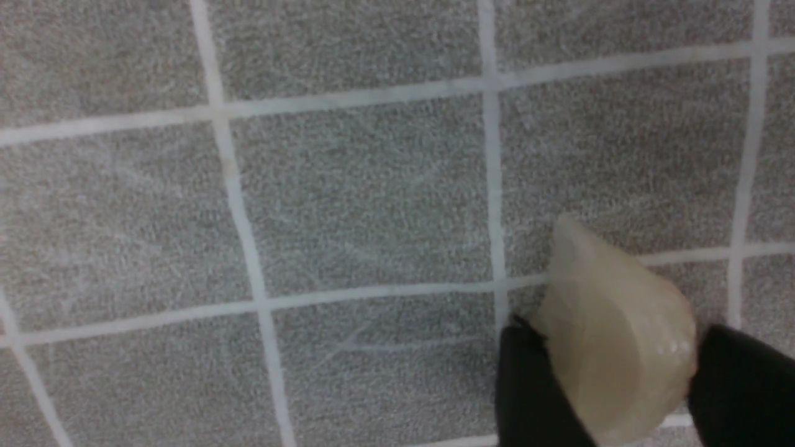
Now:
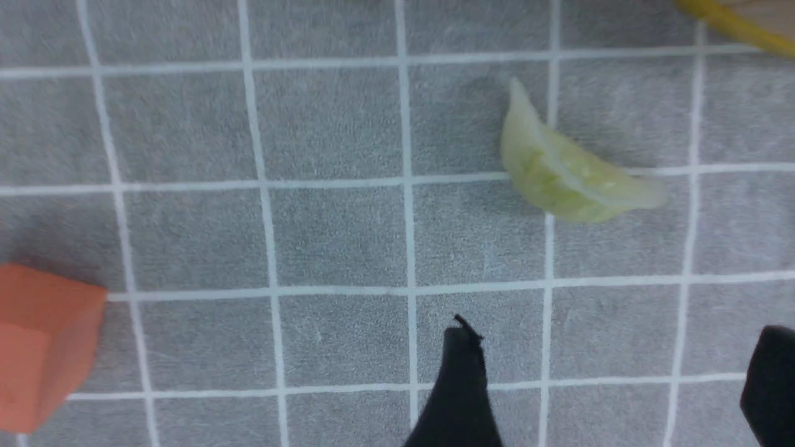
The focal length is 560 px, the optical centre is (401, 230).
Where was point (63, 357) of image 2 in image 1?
out of view
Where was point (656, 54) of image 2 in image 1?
out of view
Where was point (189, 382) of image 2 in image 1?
out of view
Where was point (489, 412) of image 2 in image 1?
on the gripper
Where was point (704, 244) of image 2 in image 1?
out of view
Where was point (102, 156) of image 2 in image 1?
out of view
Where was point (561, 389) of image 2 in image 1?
out of view
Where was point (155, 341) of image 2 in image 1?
out of view
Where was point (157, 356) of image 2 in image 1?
out of view
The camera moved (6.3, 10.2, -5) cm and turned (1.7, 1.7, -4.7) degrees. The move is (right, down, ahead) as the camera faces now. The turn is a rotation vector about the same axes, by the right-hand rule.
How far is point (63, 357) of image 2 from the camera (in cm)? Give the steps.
Same point in image 1: out of view, so can't triangulate
Depth ≈ 17.0 cm
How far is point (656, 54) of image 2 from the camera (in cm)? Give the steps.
Same point in image 1: out of view, so can't triangulate
Depth ≈ 18.0 cm
